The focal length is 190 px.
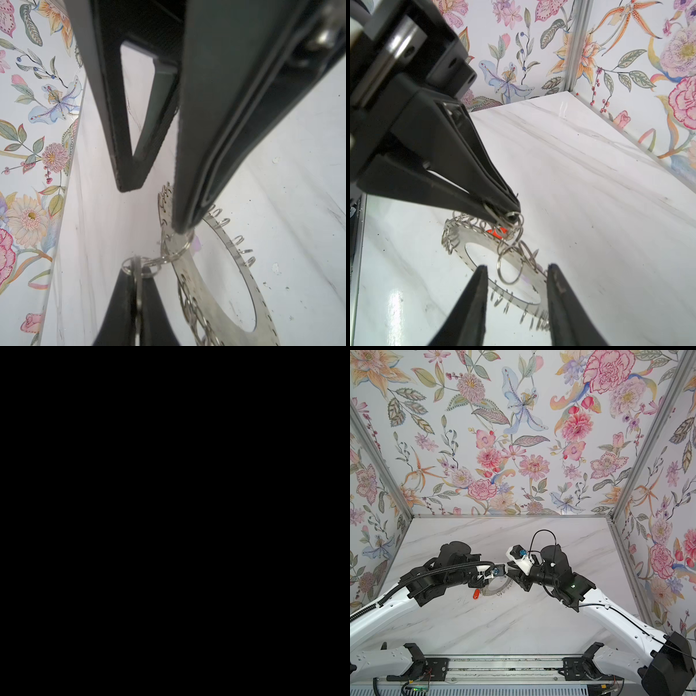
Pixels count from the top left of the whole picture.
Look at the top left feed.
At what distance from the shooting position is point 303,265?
28.0 cm

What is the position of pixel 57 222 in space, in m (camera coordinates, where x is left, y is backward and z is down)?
(0.372, -0.570, 0.151)

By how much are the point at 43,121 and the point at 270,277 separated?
25.69 inches

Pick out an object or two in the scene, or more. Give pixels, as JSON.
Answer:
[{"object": "keyring", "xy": [265, 312]}, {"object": "chain", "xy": [161, 259]}]

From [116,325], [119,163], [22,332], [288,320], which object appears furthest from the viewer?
[22,332]

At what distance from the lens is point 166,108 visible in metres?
0.098

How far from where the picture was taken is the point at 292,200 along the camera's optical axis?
0.981 ft

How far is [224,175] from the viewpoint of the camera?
0.252ft

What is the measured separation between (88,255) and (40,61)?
565mm

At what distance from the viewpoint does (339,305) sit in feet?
0.855

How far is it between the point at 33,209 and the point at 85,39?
1.988ft

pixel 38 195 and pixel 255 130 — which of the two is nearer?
pixel 255 130

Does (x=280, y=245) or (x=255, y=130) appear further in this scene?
(x=280, y=245)

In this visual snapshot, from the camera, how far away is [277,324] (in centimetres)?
27.9

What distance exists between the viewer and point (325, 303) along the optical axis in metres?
0.265

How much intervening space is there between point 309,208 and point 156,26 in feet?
0.962

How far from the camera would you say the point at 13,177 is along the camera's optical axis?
46.6cm

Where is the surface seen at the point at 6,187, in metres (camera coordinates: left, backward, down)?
(0.452, -0.451, 0.039)
